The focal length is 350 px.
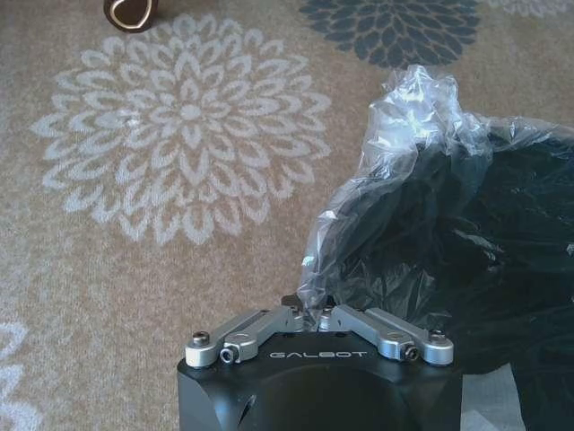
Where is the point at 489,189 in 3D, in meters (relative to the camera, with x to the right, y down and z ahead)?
(0.119, -0.018, 0.209)

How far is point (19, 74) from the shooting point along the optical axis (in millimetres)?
555

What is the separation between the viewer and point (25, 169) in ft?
1.61

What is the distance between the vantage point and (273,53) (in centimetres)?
62.5

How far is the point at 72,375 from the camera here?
39.7cm

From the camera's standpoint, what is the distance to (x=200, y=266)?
1.515 ft

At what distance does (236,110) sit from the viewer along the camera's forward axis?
56.7cm

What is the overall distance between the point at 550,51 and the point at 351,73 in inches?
16.57

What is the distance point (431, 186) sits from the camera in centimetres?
20.2

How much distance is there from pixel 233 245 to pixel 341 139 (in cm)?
24.3

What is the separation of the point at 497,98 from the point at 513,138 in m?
0.54

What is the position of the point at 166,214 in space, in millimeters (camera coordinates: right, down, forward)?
(-169, -9, 486)

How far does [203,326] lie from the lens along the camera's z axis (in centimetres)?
43.3

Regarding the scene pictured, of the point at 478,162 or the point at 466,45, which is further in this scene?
the point at 466,45

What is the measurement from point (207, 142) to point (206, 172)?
0.05 metres

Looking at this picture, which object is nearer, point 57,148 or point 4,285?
point 4,285

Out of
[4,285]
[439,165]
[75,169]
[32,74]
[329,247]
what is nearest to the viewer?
[329,247]
